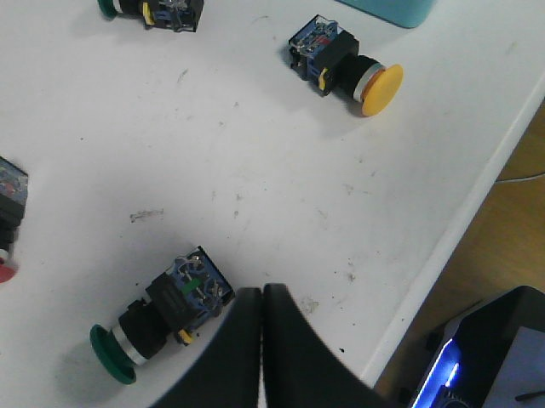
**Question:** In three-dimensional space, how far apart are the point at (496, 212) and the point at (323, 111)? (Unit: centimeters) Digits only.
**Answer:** 94.4

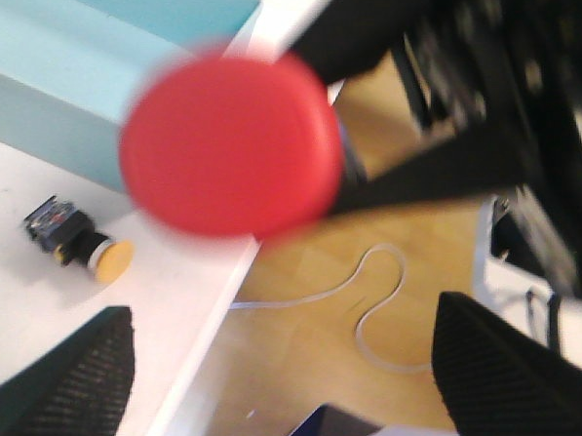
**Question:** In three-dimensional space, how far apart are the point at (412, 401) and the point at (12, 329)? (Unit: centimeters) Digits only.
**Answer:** 108.1

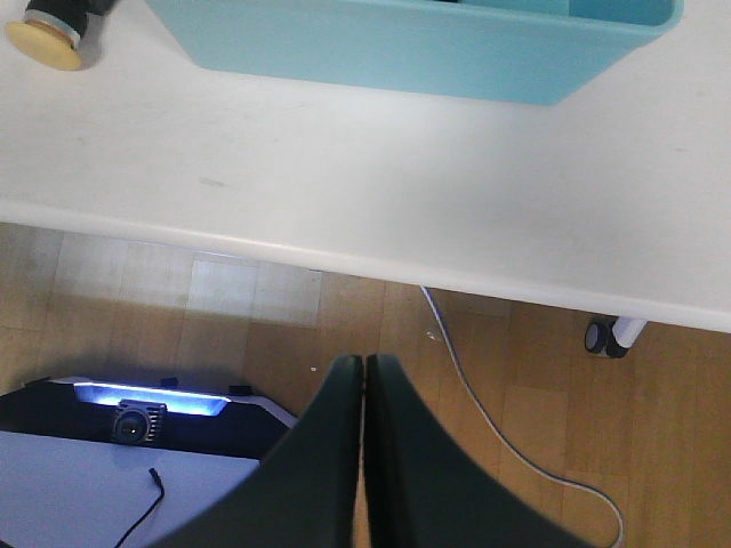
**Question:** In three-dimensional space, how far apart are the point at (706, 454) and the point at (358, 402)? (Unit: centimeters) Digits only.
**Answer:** 132.7

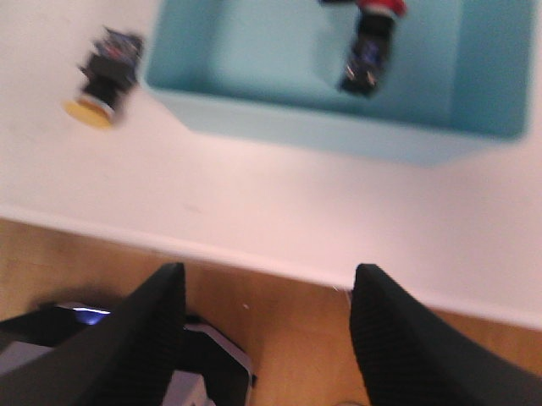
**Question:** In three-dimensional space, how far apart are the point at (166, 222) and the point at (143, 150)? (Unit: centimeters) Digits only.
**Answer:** 6.3

